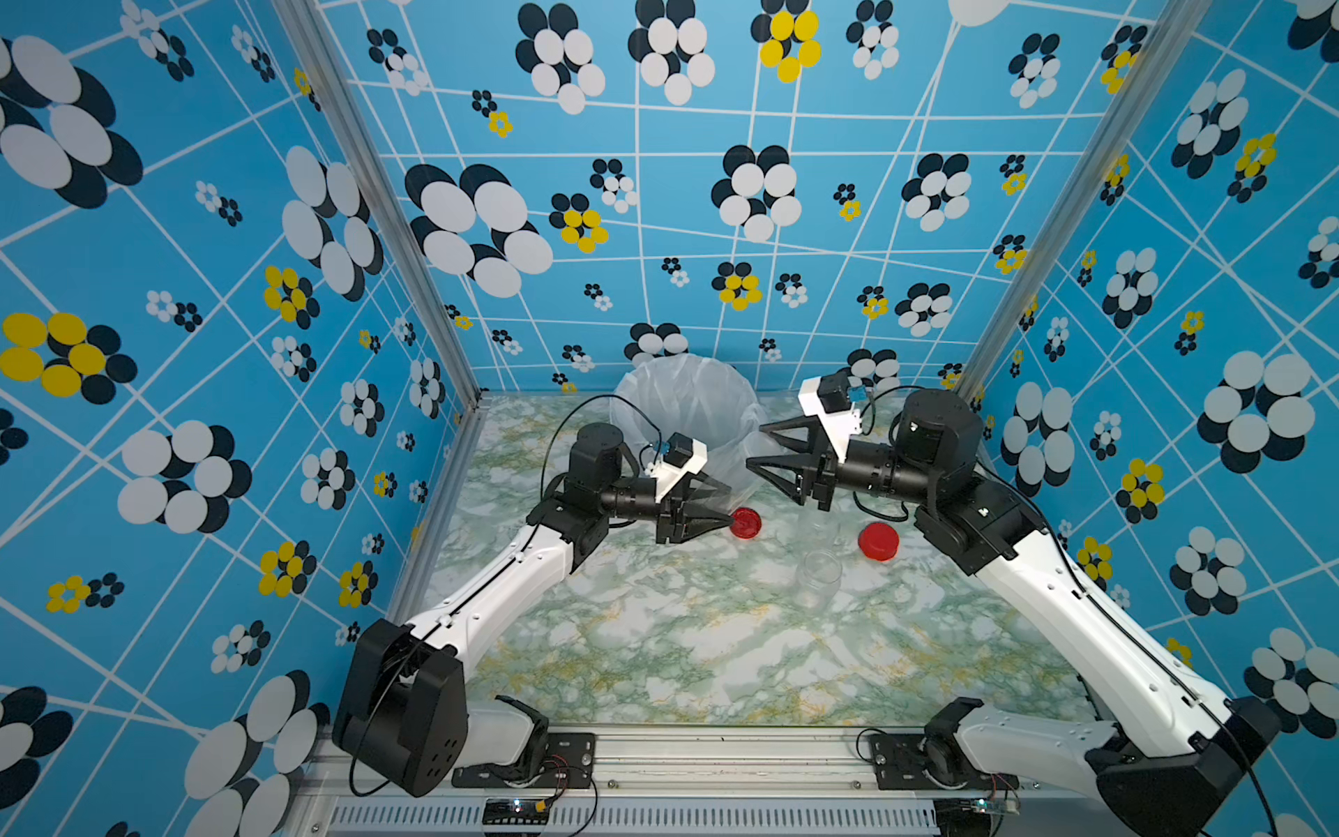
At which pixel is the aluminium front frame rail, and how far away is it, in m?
(644, 783), 0.741 m
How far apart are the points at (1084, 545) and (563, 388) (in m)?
1.102
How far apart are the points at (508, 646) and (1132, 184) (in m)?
1.240
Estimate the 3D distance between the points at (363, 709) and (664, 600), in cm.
54.5
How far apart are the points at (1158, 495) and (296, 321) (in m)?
1.262
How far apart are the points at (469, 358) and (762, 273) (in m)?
0.690
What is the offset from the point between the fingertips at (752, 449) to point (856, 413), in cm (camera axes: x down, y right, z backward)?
-3.9, 9.7, 8.2
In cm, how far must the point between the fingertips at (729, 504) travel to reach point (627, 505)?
14.2
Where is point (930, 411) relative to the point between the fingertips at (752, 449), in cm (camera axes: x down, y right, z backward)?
-3.8, 15.2, 12.6
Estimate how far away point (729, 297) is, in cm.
107.1
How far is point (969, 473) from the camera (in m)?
0.513
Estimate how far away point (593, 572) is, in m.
0.945
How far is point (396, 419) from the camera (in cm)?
96.0
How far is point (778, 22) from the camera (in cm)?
72.6
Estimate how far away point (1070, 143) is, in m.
0.837
